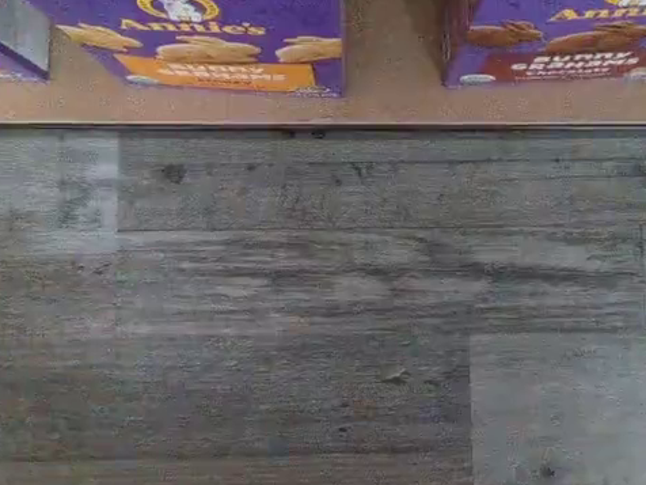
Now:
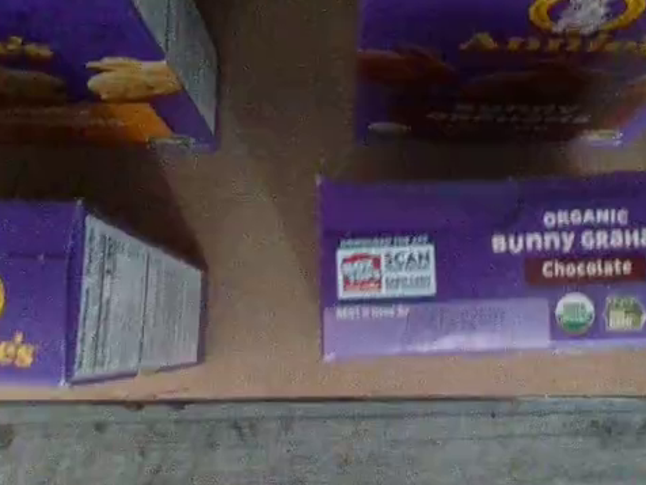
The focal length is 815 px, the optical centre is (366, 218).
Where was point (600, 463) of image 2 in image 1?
[642, 198]
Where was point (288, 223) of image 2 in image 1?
out of view
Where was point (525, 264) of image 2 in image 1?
out of view
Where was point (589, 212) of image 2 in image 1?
out of view
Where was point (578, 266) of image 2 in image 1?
out of view
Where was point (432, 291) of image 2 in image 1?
out of view
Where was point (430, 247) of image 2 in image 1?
out of view
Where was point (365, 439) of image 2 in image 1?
[457, 179]
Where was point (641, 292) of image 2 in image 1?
out of view
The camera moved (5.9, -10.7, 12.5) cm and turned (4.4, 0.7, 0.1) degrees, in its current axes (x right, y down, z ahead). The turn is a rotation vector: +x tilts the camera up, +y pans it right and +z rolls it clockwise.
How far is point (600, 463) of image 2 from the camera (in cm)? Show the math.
In image 1: (642, 198)
Lens distortion: small
Corrected for the turn = (642, 198) rotated by (-4.4, -0.7, -0.1) degrees = (631, 260)
Disparity in y = 260 - 463 = -203 px
Pixels from centre = 260 - 218 = 42 px
Depth = (focal length × move down - pixels from centre × move ahead) / disparity = (815 × (-10.7) - 42 × 12.5) / (-203) = (-8720.5 - 525) / (-203) = -9245.5 / (-203) = 45.5 cm
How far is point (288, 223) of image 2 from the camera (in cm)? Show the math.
In image 1: out of view, so can't triangulate
Estimated depth ≈ 40.9 cm
